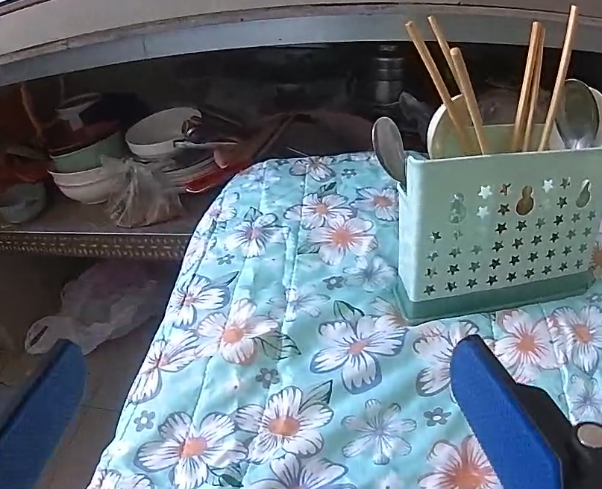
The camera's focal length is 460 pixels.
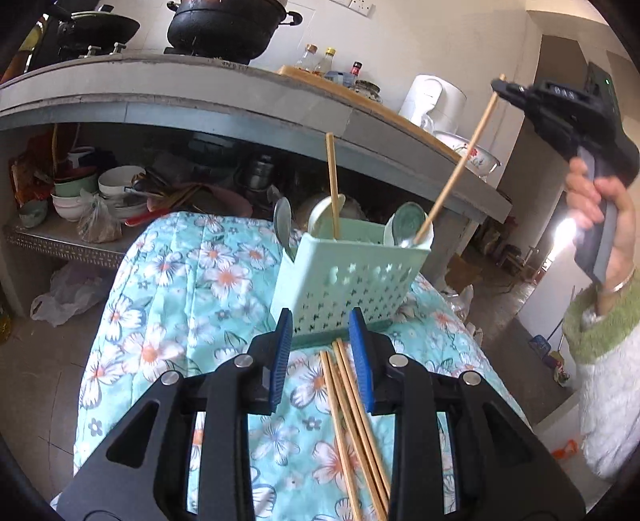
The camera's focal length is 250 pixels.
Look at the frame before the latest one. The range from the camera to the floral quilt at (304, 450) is 277 mm.
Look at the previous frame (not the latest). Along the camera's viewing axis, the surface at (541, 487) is 68 mm out.
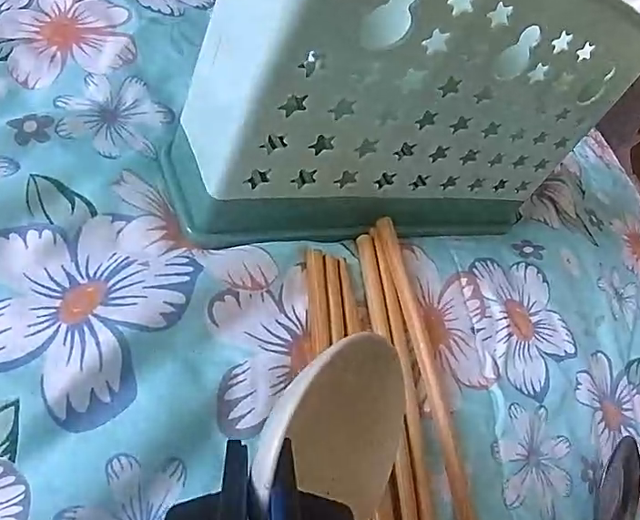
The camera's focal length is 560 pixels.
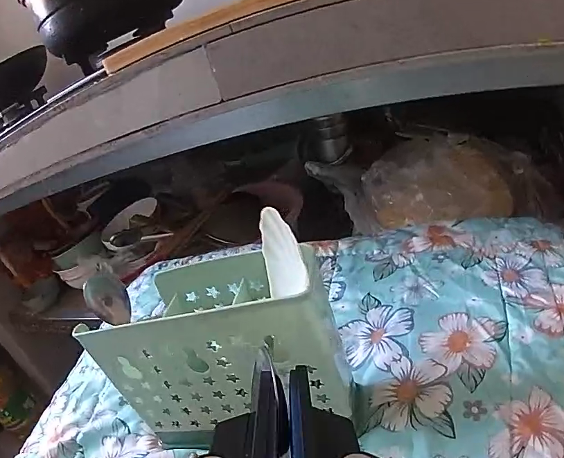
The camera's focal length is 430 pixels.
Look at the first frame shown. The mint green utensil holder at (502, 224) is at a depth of 331 mm.
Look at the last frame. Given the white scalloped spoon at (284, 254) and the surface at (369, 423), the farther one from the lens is the surface at (369, 423).
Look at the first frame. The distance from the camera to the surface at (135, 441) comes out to 293 mm.
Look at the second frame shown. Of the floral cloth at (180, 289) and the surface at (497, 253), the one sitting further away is the surface at (497, 253).
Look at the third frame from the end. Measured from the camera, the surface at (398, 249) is 268 mm away.
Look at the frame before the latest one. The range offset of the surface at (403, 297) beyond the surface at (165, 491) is 74 mm.
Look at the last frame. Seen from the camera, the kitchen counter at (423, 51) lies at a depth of 309 mm.
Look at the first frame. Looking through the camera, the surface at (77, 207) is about 816 mm away.
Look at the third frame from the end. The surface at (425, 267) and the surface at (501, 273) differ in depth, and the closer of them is the surface at (425, 267).
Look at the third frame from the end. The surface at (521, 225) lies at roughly 3413 mm from the camera.
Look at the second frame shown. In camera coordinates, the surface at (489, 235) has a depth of 3825 mm.
